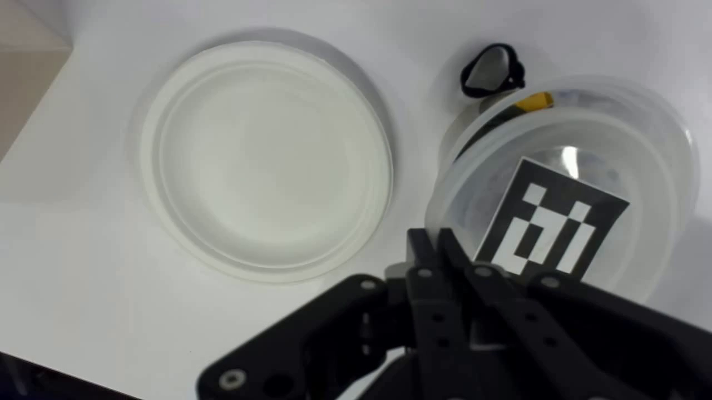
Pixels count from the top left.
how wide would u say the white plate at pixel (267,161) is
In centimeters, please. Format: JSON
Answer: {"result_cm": 14.6}
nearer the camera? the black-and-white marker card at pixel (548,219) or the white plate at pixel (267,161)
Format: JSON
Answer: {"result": "black-and-white marker card"}
